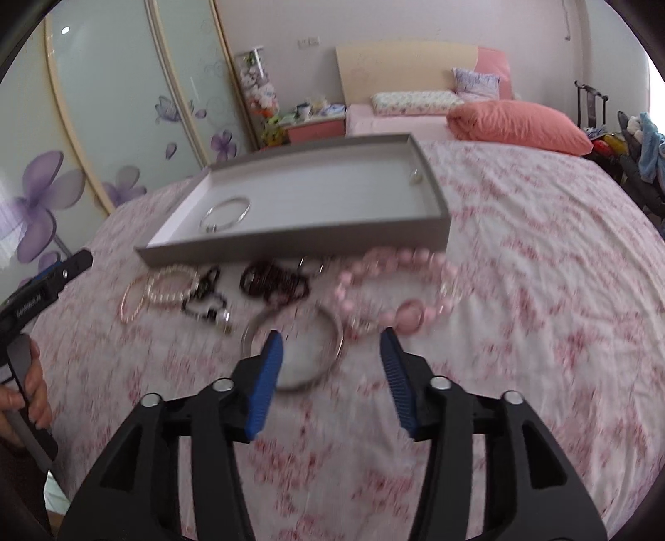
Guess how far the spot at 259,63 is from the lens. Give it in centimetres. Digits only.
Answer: 147.4
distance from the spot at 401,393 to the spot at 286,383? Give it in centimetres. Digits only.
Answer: 8.6
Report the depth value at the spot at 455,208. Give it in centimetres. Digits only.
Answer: 22.9
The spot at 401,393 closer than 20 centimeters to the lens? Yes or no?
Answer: yes
